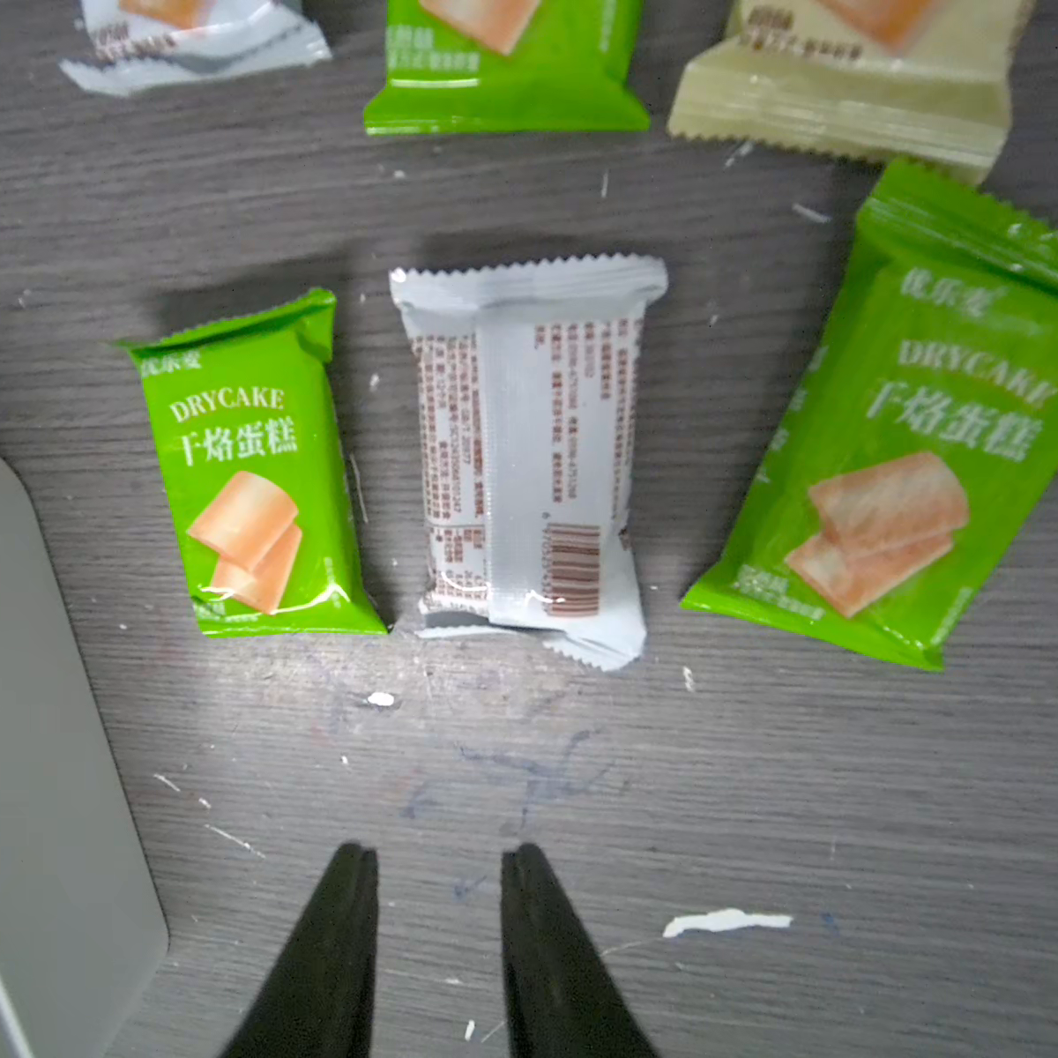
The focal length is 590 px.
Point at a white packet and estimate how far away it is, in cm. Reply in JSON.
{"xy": [524, 336], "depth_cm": 11.8}
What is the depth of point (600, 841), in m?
0.166
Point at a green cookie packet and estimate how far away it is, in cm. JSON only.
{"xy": [489, 63], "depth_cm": 10.6}
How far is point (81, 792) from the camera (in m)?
0.177
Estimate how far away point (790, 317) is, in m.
0.122
